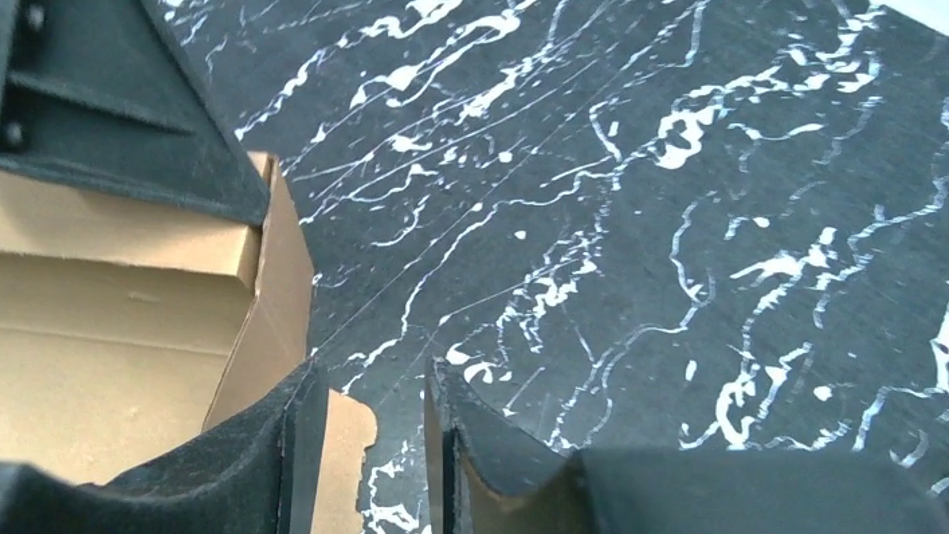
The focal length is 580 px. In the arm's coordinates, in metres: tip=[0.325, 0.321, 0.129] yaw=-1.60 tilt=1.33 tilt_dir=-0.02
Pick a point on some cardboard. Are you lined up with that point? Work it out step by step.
Cardboard: pixel (114, 307)
Spot straight below the gripper: (389, 457)
Error right in the image ≈ -0.133 m
Error up in the image ≈ 0.070 m
Image right, in the arm's axes = (cos(yaw), sin(yaw)) = (cos(-1.60), sin(-1.60)) = (-0.029, -1.000)
Image up, in the arm's axes = (-sin(yaw), cos(yaw)) = (1.000, -0.029)
Move = error right × image right + error up × image up = -0.133 × (-0.029, -1.000) + 0.070 × (1.000, -0.029) = (0.074, 0.131) m
Goal = tip + move = (0.325, 0.321) + (0.074, 0.131) = (0.399, 0.452) m
Distance to move = √(0.074² + 0.131²) = 0.150 m
Lined up (within 0.02 m)? 0.150 ≥ 0.02, so no
